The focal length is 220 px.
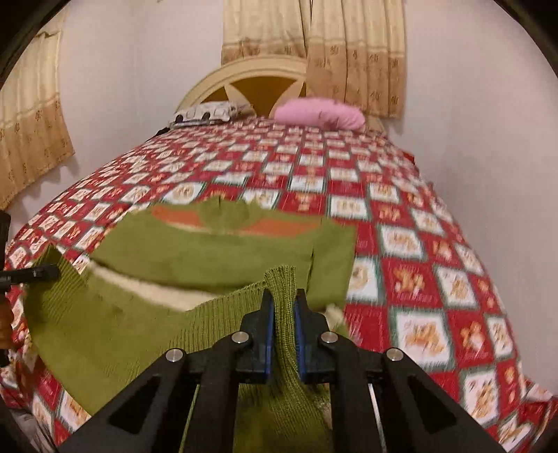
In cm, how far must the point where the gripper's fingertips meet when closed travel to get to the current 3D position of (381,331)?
15.1

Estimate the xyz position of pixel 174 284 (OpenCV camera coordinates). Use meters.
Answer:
(-0.137, 0.058, 0.247)

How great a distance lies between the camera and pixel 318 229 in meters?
0.344

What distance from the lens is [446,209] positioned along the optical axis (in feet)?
1.602

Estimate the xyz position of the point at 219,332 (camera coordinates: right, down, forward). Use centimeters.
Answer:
(-4.4, 6.6, 13.7)

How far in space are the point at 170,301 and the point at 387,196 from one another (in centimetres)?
49.0

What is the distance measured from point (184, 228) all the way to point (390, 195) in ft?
1.505

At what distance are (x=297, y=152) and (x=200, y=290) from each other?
23.79 inches

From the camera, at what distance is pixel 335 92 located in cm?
129.3

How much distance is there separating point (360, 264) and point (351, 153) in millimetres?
580

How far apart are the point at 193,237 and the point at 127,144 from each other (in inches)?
87.45

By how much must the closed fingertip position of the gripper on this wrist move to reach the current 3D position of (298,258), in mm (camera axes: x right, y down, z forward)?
(22, -12, 153)

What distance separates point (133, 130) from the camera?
5.460 feet

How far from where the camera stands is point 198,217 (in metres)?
0.379

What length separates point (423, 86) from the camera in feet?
3.603

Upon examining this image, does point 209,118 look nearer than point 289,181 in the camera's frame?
No

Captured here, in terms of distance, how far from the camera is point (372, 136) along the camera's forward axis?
106.1 cm

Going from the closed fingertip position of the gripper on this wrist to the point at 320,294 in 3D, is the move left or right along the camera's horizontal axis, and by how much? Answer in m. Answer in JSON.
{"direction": "right", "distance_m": 0.043}

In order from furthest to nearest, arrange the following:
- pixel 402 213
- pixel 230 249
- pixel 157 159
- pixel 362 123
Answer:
pixel 362 123, pixel 157 159, pixel 402 213, pixel 230 249

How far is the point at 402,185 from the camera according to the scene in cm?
52.6

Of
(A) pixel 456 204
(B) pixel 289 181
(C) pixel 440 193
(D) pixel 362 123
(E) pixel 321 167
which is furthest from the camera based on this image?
(C) pixel 440 193

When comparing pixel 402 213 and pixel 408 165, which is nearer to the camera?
pixel 402 213

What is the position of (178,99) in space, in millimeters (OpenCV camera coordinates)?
(-973, -1328, 1531)

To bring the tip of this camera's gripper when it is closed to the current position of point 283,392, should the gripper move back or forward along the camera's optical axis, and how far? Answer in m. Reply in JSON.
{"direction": "back", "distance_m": 0.042}

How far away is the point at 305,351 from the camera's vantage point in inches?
2.71

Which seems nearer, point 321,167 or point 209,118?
point 321,167

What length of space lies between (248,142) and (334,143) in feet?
1.224
